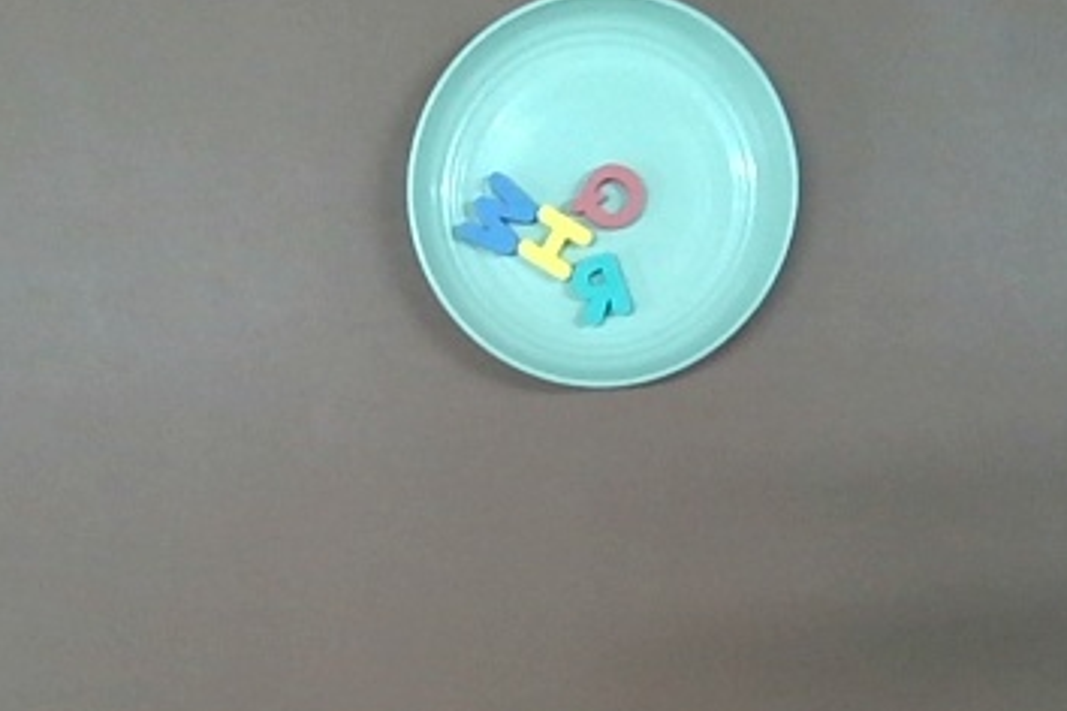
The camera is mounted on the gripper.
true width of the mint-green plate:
20 cm
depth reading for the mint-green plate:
61 cm
